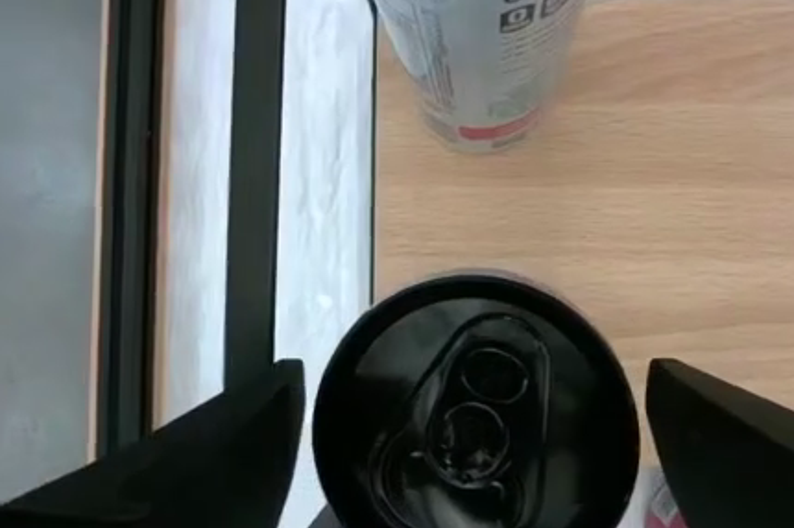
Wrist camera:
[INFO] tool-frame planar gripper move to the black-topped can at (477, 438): right 0.0 inches, down 0.1 inches
